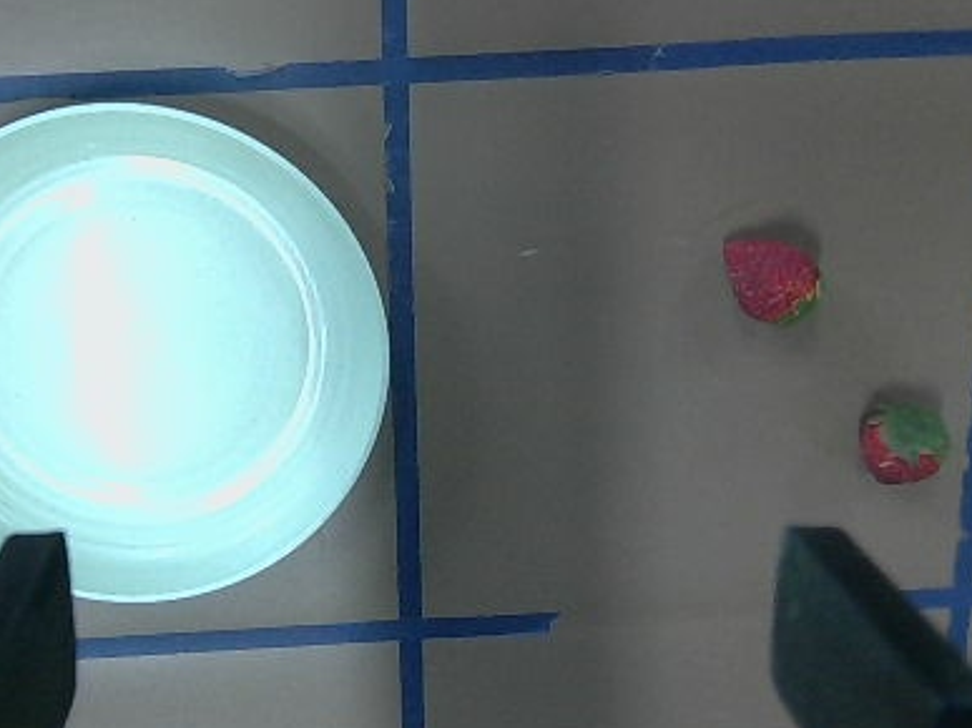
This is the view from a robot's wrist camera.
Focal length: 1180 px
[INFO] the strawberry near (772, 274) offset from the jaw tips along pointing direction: 29 centimetres.
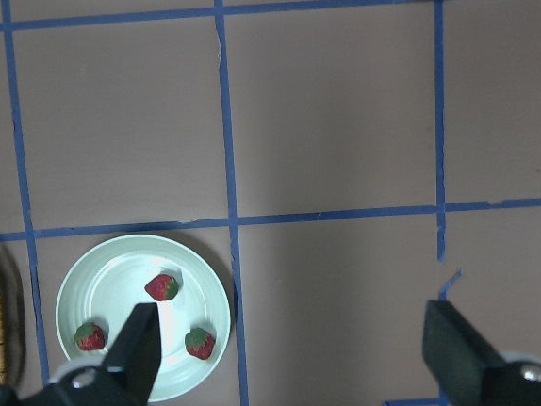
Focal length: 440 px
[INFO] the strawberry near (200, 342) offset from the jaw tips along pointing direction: 30 centimetres.
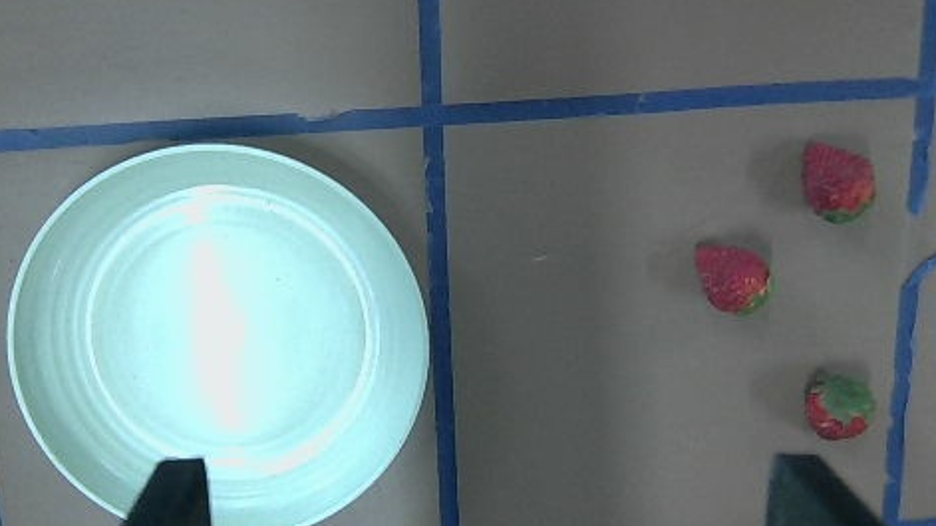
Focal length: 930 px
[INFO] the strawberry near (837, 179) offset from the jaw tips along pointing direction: 28 centimetres.
